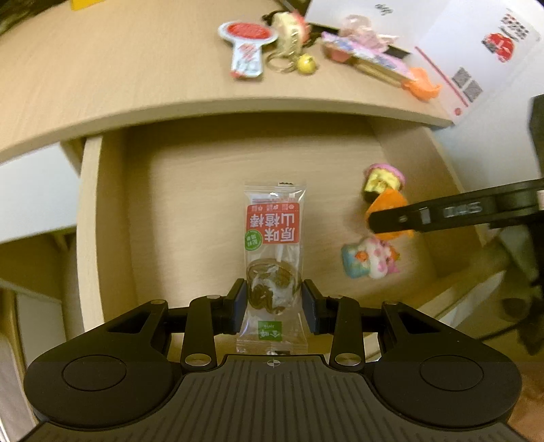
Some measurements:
Operator: Say the depth of the surface at <301, 342>. Measure in mm.
Robot: 133 millimeters
Operator: Could you work out the distance between the surface at <411, 366> and the surface at <361, 148>? Measure in mm.
Robot: 335 millimeters
Operator: Of the surface at <361, 148> and the surface at <233, 370>, is the latter farther from the camera?
Robot: no
Operator: Okay, how far behind the surface at <411, 366> does the surface at <268, 338> sit? Measure in mm.
Robot: 81 millimeters
Operator: So how far is the surface at <233, 370> from the surface at <301, 342>? Measure in mm.
Robot: 87 millimeters
